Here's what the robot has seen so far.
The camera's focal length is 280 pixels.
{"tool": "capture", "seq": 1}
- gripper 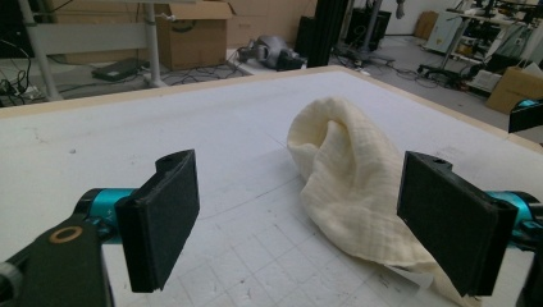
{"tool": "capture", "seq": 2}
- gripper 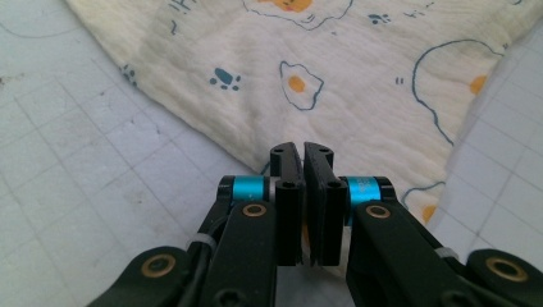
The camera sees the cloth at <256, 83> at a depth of 149mm.
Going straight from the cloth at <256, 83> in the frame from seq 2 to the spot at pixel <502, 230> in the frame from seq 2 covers 129mm.
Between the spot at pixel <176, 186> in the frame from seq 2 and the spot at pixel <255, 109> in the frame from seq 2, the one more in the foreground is the spot at pixel <176, 186> in the frame from seq 2.
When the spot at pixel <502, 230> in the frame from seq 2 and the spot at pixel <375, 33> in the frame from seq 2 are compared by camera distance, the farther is the spot at pixel <375, 33> in the frame from seq 2.
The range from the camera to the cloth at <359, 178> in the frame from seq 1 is 212mm.
